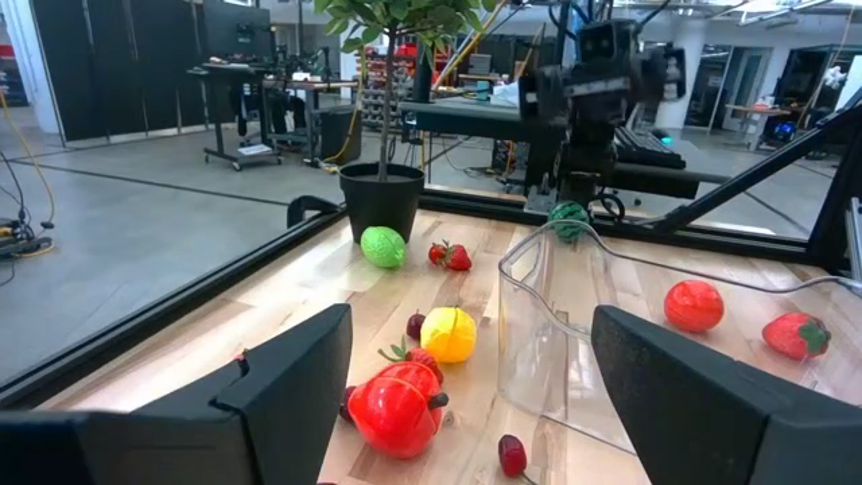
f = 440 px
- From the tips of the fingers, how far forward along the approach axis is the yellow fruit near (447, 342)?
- Approximately 22.6 cm.
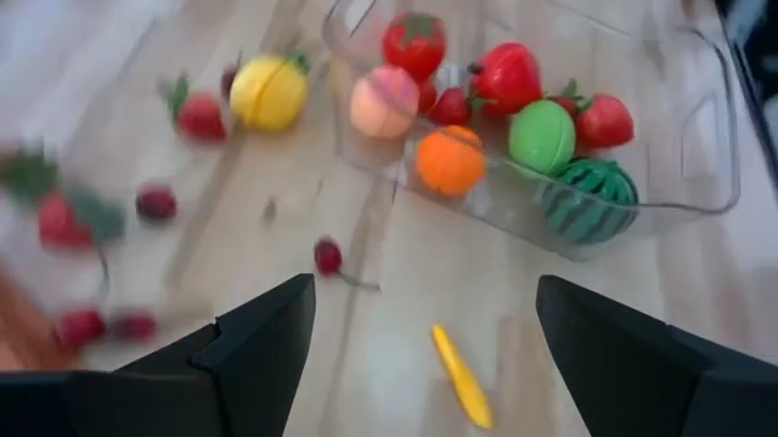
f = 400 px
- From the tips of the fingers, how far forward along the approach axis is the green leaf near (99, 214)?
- Approximately 12.9 cm.
